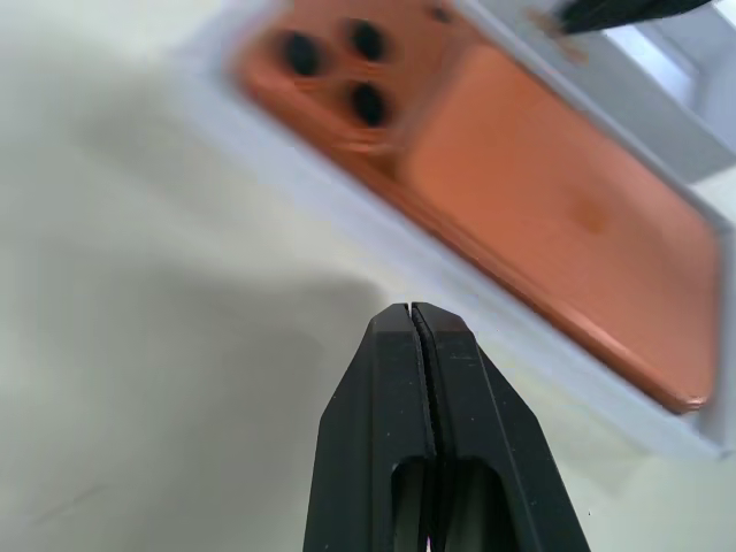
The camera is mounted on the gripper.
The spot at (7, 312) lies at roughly 9.2 cm from the camera.
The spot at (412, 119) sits 10.6 cm from the camera.
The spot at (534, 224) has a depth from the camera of 10.8 cm.
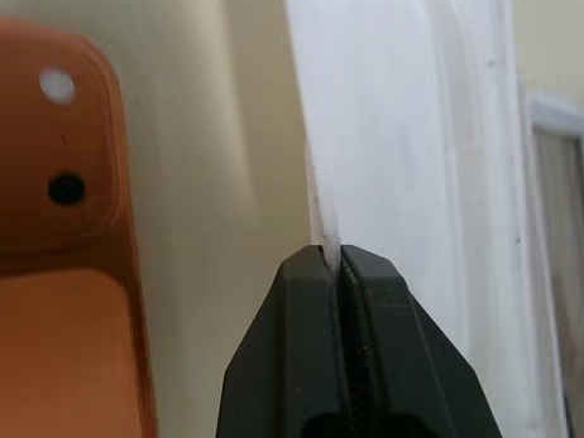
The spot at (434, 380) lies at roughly 6.3 cm from the camera.
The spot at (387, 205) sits 13.9 cm from the camera.
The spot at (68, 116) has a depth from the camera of 10.2 cm.
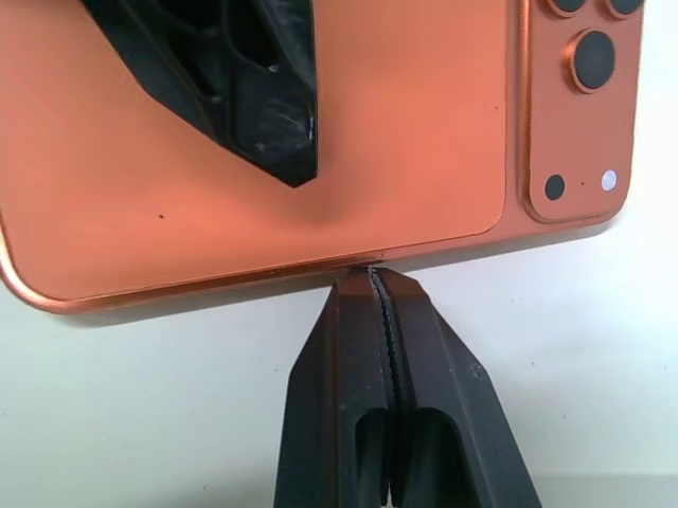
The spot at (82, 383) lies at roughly 8.6 cm from the camera.
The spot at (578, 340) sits 12.3 cm from the camera.
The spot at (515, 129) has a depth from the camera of 11.3 cm.
